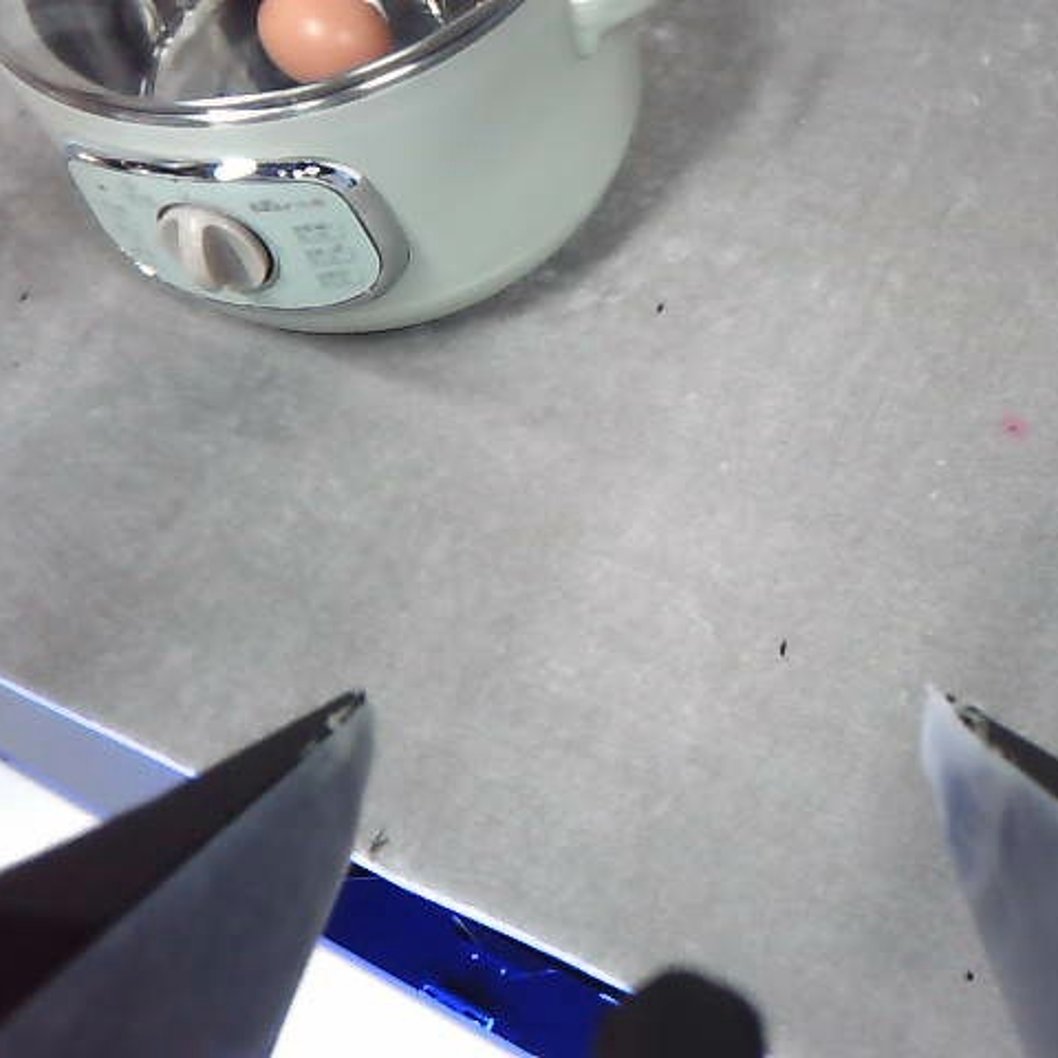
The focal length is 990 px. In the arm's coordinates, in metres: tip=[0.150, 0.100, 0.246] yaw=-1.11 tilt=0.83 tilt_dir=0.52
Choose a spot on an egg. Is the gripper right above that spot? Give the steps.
Egg: pixel (322, 34)
Spot straight below the gripper: (706, 926)
Gap right in the image ≈ -0.156 m
Gap up in the image ≈ 0.338 m
Image right, in the arm's axes = (cos(yaw), sin(yaw)) = (cos(-1.11), sin(-1.11)) = (0.445, -0.896)
Image up, in the arm's axes = (-sin(yaw), cos(yaw)) = (0.896, 0.445)
Move = gap right · image right + gap up · image up = -0.156 · (0.445, -0.896) + 0.338 · (0.896, 0.445) = (0.233, 0.290) m
Target = tip + move = (0.150, 0.100) + (0.233, 0.290) = (0.383, 0.390) m
Distance to move = √(0.233² + 0.290²) = 0.372 m
Lined up (within 0.02 m)? 0.372 ≥ 0.02, so no
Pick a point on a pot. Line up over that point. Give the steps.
Pot: pixel (472, 157)
Spot straight below the gripper: (706, 926)
Gap right in the image ≈ -0.080 m
Gap up in the image ≈ 0.250 m
Image right, in the arm's axes = (cos(yaw), sin(yaw)) = (cos(-1.11), sin(-1.11)) = (0.445, -0.896)
Image up, in the arm's axes = (-sin(yaw), cos(yaw)) = (0.896, 0.445)
Move = gap right · image right + gap up · image up = -0.080 · (0.445, -0.896) + 0.250 · (0.896, 0.445) = (0.188, 0.183) m
Target = tip + move = (0.150, 0.100) + (0.188, 0.183) = (0.338, 0.283) m
Distance to move = √(0.188² + 0.183²) = 0.262 m
Lined up to begin with (within 0.02 m)? 0.262 ≥ 0.02, so no
